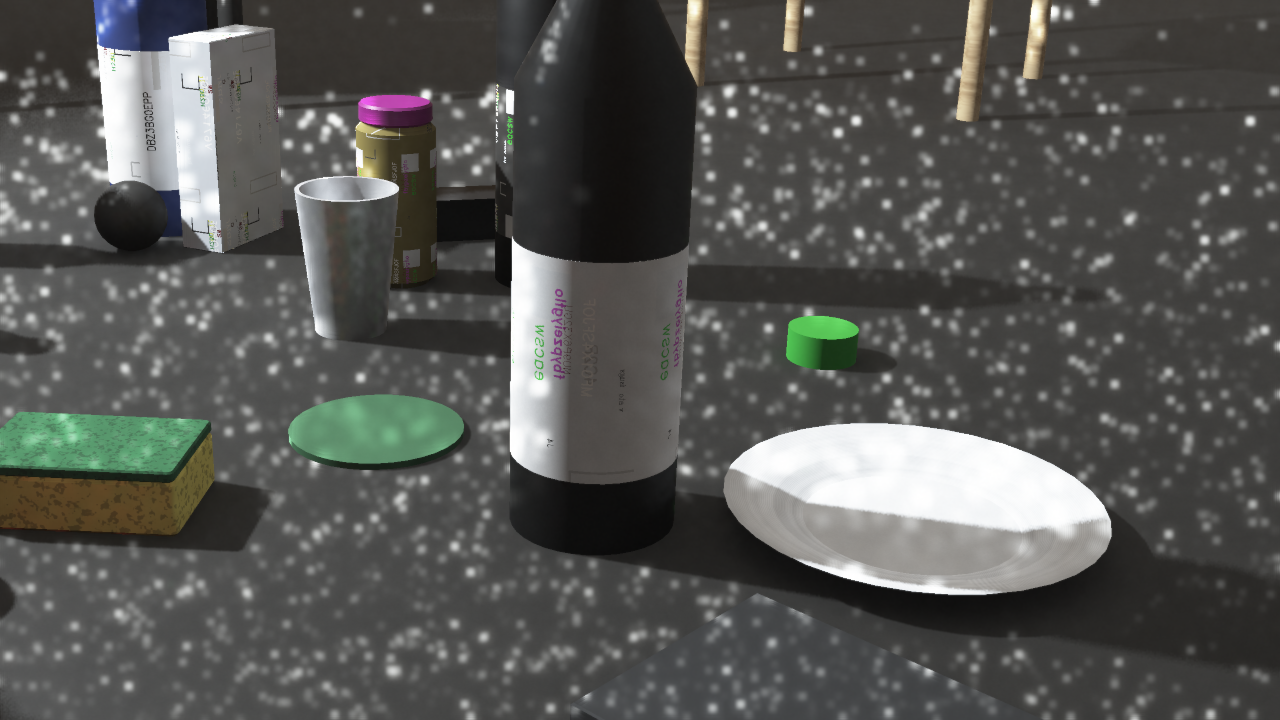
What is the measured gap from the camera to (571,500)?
0.739 meters

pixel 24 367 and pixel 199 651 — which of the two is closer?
pixel 199 651

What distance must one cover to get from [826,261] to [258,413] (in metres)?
0.539

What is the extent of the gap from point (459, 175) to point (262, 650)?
888 millimetres

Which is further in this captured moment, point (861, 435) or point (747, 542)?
point (861, 435)

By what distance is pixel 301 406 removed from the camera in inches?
35.98

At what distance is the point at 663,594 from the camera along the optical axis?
0.715 metres

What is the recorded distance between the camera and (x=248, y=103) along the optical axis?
120.4 cm

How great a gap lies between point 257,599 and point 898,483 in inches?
14.08

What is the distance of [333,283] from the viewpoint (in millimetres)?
1007

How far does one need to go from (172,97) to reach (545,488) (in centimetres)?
63.7

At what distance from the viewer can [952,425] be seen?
92.7 centimetres

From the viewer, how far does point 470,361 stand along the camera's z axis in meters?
0.998

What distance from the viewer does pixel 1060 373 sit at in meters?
1.022

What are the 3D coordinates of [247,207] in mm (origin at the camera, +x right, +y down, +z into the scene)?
(-326, -127, 1227)

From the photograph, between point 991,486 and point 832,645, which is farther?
point 991,486

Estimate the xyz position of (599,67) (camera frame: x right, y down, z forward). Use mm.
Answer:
(-18, -133, 668)
